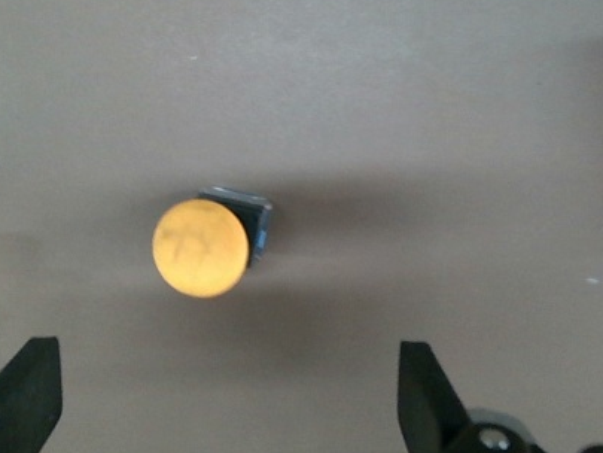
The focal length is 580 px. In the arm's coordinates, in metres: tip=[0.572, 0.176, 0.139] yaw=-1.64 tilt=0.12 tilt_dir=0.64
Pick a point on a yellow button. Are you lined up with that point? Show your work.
Yellow button: at (201, 248)
Spot straight below the gripper: (271, 251)
Gap right in the picture ~ -0.022 m
Gap up in the picture ~ 0.019 m
Picture right, in the arm's axes = (cos(yaw), sin(yaw)) = (cos(-1.64), sin(-1.64)) = (-0.069, -0.998)
Picture up, in the arm's axes = (-sin(yaw), cos(yaw)) = (0.998, -0.069)
Move = gap right * picture right + gap up * picture up = -0.022 * (-0.069, -0.998) + 0.019 * (0.998, -0.069) = (0.020, 0.021) m
Goal = tip + move = (0.572, 0.176) + (0.020, 0.021) = (0.592, 0.197) m
Distance to move = sqrt(0.020**2 + 0.021**2) = 0.029 m
Lined up (within 0.02 m)? 0.029 >= 0.02, so no
